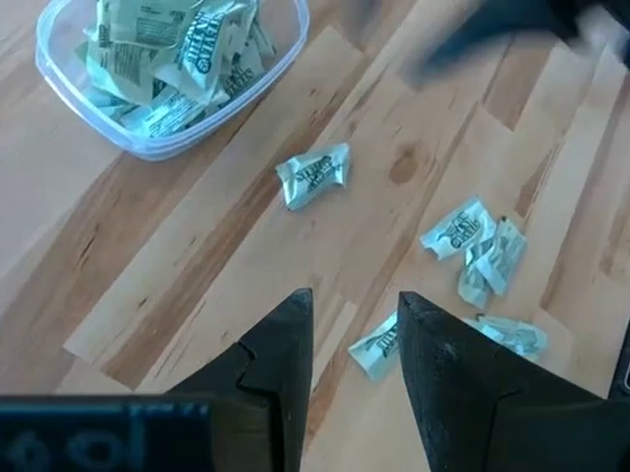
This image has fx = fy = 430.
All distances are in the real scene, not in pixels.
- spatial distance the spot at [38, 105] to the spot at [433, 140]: 27 cm
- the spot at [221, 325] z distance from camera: 25 cm
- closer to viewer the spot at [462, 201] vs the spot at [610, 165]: the spot at [462, 201]
